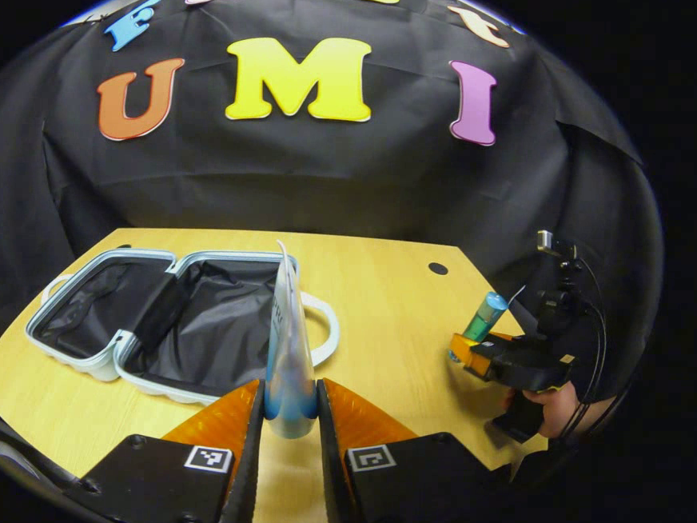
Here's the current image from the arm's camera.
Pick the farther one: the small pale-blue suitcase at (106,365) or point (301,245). Point (301,245).
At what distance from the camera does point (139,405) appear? 18.7 cm.
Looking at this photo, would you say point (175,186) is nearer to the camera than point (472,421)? No.
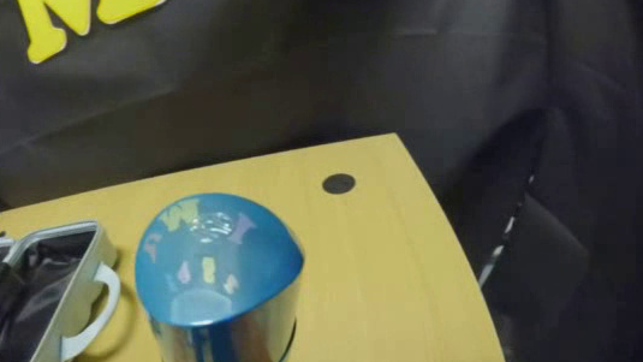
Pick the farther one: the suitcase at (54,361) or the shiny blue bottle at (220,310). The suitcase.
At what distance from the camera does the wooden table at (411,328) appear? 36.2 cm.
